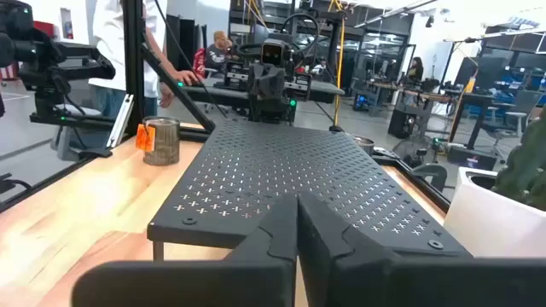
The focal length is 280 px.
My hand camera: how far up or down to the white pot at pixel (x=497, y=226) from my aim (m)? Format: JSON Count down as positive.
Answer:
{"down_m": 0.116}
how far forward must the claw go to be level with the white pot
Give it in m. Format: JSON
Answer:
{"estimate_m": 0.150}
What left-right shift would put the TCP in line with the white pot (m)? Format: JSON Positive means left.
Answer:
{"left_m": -0.229}
